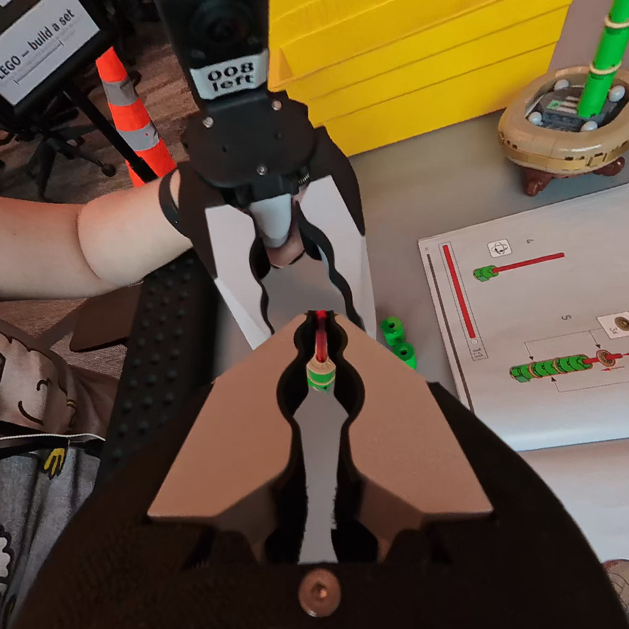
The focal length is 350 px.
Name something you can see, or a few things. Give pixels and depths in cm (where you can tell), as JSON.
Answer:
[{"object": "yellow bin", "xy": [406, 39], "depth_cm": 32.0}, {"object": "thin red axle", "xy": [320, 340]}, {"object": "green stalk", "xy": [599, 83], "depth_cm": 25.2}]

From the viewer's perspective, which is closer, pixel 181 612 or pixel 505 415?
pixel 181 612

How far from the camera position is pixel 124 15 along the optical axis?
3011mm

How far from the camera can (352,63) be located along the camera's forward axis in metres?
0.335

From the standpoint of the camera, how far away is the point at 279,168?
206 millimetres

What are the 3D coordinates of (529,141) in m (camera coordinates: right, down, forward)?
(0.167, -0.132, 0.282)

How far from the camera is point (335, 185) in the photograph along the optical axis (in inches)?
8.18

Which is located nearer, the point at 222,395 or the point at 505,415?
the point at 222,395

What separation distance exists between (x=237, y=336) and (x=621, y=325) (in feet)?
1.003

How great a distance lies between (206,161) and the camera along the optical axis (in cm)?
20.6

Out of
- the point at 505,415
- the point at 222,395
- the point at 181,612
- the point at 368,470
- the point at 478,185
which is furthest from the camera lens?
the point at 478,185

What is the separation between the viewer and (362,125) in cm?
38.9

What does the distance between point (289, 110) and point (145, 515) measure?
0.217 meters

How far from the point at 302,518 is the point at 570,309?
0.247m

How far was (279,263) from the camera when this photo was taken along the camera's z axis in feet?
0.846

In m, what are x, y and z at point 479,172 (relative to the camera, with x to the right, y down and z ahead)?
(0.160, -0.134, 0.350)

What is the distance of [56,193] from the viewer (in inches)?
88.76

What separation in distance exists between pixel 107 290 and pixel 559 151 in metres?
0.478
